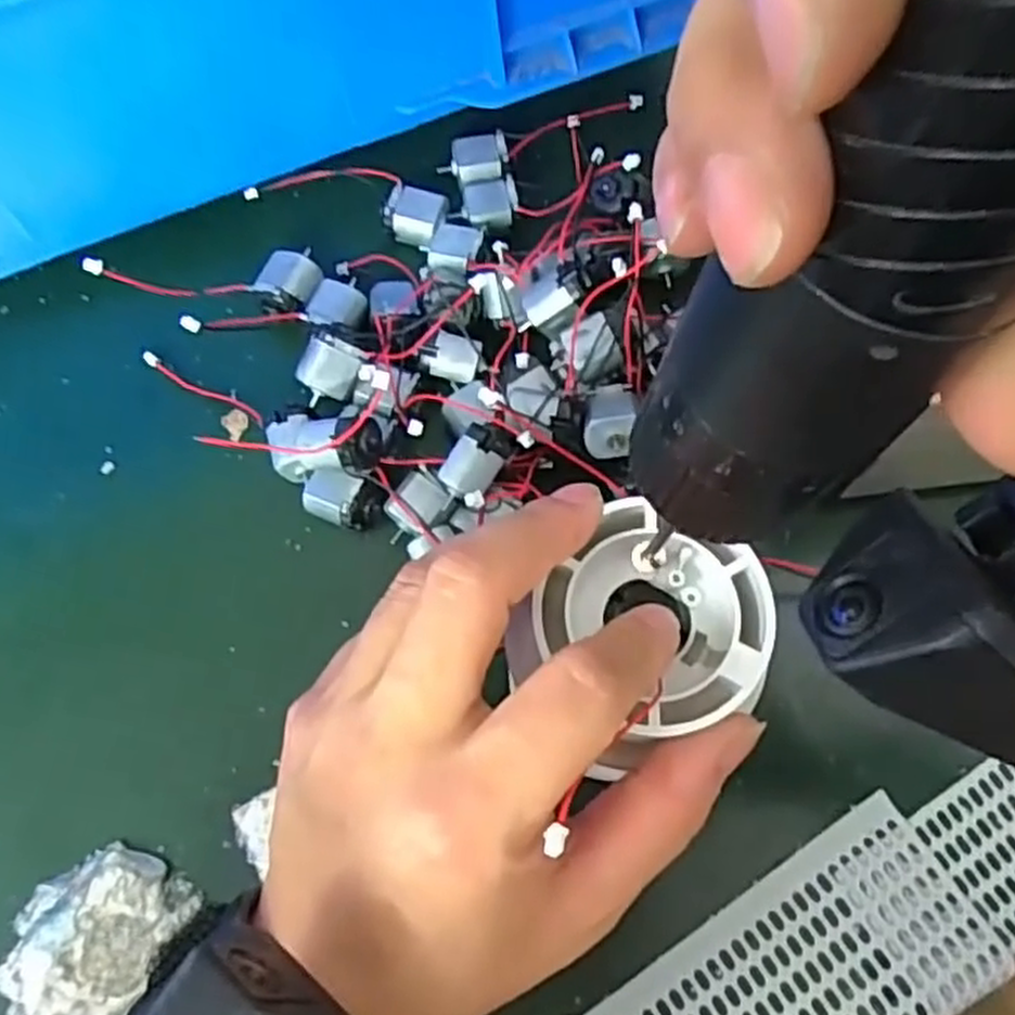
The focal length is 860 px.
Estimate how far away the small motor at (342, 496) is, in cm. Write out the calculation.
Edges: (304, 482), (378, 509)
Real size ≈ 2.6 cm
Size in the image = √((378 − 304)² + (509 − 482)²) = 79 px
Distance from the camera = focal length × real size / size in the image = 860 × 2.6 / 79 = 28.3 cm
